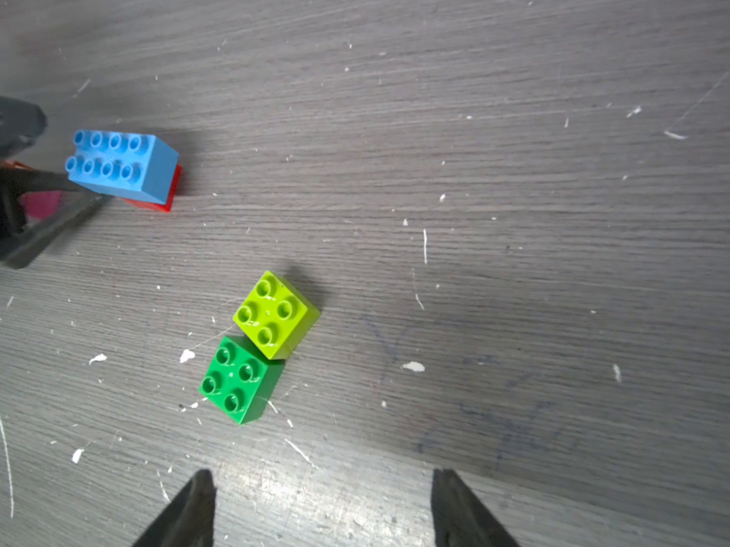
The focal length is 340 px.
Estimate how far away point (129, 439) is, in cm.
21.8
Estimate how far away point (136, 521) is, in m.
0.207
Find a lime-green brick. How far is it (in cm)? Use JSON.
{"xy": [276, 315], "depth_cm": 16.9}
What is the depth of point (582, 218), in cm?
15.1
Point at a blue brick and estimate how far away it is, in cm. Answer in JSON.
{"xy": [124, 165], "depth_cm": 19.4}
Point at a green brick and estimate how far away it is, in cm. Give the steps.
Pixel: (243, 374)
Edges: (210, 364), (271, 395)
Size in the image = √((271 - 210)² + (395 - 364)²) = 68 px
Real size ≈ 3.6 cm
Depth = focal length × real size / size in the image = 340 × 3.6 / 68 = 18.0 cm
